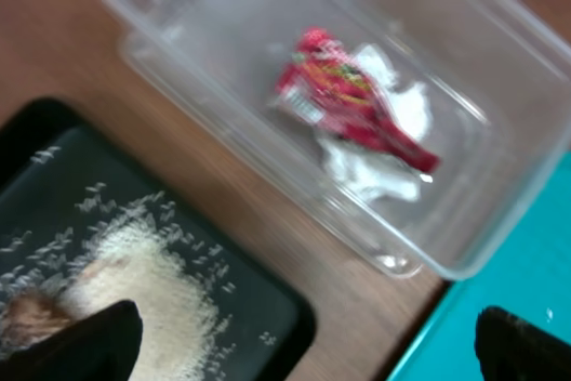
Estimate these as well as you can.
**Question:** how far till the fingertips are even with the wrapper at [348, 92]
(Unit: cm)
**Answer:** 18.7 cm

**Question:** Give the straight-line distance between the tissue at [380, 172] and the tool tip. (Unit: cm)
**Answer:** 18.6 cm

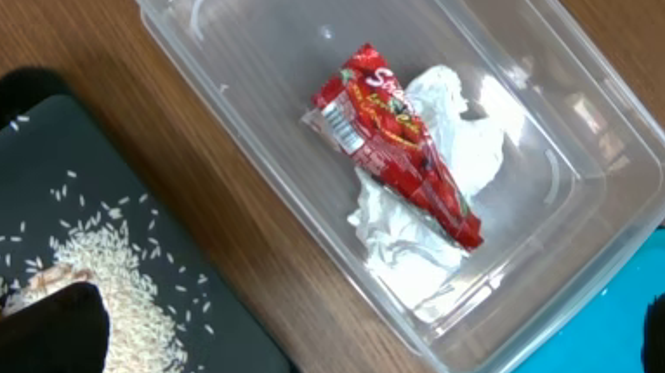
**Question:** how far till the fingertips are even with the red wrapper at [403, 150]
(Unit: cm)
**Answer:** 22.1 cm

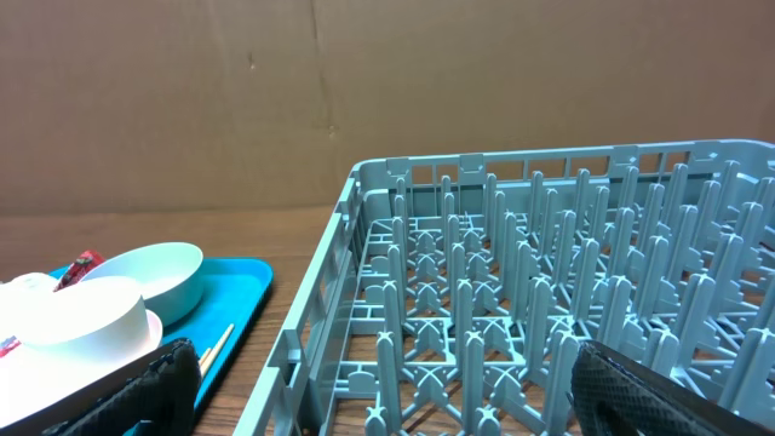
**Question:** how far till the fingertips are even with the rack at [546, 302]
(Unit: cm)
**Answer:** 14.9 cm

